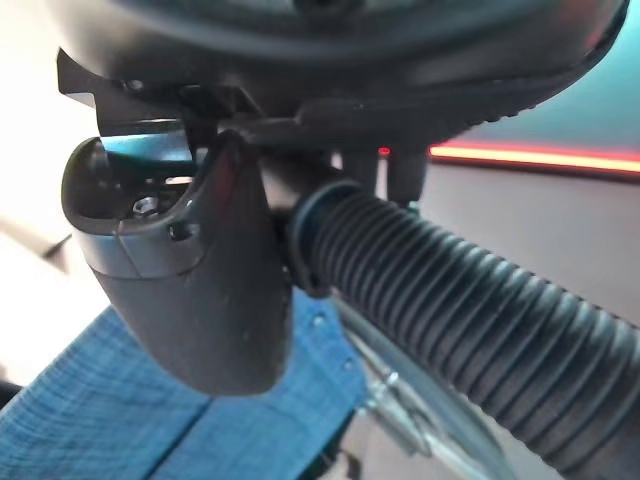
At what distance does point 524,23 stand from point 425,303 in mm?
47

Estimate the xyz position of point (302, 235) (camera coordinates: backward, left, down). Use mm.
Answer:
(-75, 4, -3)

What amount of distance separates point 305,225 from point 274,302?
0.072 ft

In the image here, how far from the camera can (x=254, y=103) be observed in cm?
5.5

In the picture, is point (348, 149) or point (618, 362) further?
point (348, 149)

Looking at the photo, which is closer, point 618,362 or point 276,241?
point 618,362

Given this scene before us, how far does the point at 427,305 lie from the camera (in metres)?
0.06

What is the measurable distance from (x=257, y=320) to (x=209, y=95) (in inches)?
1.98

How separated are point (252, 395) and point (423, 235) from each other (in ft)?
0.22

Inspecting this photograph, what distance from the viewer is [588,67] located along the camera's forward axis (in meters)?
0.05

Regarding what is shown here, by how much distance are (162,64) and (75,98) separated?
0.078ft

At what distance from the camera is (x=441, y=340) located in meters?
0.06

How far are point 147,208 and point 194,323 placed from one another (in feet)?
0.09

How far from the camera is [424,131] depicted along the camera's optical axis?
0.07 m

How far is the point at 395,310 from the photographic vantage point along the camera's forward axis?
0.208 feet

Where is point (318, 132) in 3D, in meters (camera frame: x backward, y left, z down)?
(-0.064, 0.000, -0.025)

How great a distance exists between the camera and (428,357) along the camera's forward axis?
62 mm

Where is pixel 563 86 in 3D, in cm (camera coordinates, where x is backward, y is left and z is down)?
(-5.4, -4.4, -2.9)

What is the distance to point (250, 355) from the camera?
79 millimetres

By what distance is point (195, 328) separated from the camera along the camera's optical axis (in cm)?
6.7

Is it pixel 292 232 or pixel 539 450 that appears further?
pixel 292 232
